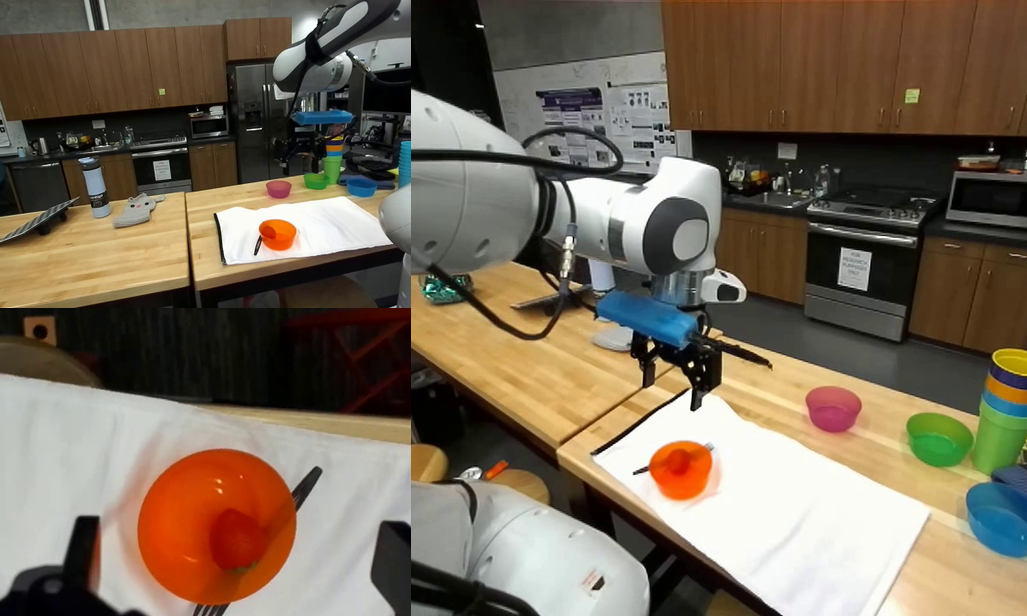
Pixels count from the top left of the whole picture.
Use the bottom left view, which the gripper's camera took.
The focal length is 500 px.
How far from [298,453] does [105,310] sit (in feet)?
3.385

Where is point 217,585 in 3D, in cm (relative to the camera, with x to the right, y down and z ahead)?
(0.9, 9.6, 39.1)

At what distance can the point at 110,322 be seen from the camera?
1325 mm

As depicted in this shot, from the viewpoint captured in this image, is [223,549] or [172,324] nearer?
[223,549]

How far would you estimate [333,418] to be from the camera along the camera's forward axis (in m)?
0.436

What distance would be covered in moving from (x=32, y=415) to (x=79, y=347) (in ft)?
3.260

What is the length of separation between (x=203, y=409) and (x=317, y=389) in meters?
1.155

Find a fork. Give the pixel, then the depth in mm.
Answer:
[307, 487], 429 mm

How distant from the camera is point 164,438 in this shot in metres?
0.398

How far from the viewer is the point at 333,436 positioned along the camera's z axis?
0.429 m

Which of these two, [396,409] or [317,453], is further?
[396,409]

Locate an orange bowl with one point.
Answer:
(189, 525)

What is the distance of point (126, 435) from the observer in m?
0.391

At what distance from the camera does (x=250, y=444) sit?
41.5 cm

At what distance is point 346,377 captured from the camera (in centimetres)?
151.6

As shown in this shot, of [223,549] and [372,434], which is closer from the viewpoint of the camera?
[223,549]

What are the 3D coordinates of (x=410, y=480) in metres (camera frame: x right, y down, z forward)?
(0.171, 0.017, 0.446)

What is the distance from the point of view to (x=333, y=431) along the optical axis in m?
0.434

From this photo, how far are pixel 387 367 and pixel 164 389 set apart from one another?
62.8cm
